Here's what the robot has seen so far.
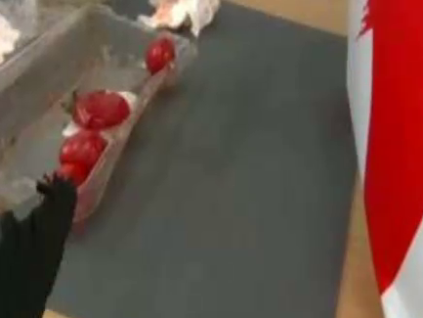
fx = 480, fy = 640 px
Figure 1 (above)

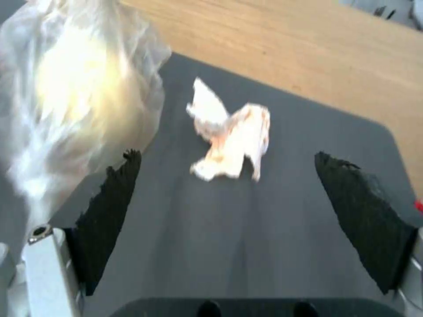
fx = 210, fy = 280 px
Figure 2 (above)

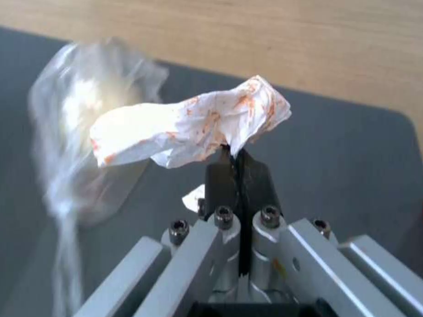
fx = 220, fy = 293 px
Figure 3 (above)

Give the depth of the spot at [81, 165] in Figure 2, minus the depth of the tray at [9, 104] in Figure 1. -20.0 cm
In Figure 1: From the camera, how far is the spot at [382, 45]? ~22.4 cm
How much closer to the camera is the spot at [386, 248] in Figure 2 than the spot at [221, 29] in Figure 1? 42.4 cm
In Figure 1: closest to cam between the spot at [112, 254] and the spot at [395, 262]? The spot at [395, 262]
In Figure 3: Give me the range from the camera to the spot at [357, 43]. ~30.3 cm
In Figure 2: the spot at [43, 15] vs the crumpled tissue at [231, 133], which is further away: The crumpled tissue at [231, 133]
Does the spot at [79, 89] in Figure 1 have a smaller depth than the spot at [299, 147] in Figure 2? No
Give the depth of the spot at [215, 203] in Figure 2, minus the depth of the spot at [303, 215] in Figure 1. -15.1 cm
